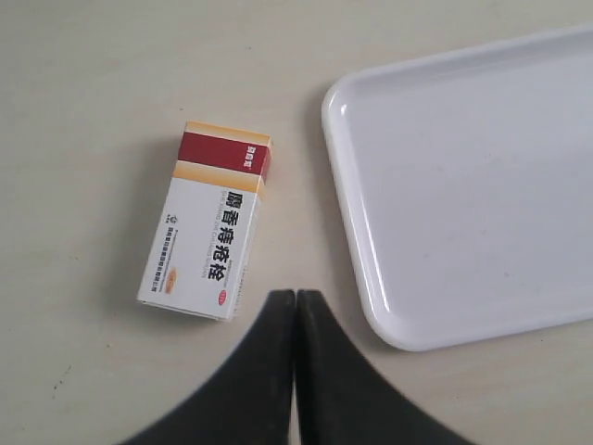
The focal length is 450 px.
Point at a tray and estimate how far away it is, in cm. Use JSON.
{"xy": [460, 148], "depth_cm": 32.3}
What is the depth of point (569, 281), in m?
0.30
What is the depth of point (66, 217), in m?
0.33
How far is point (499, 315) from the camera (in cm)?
29.4
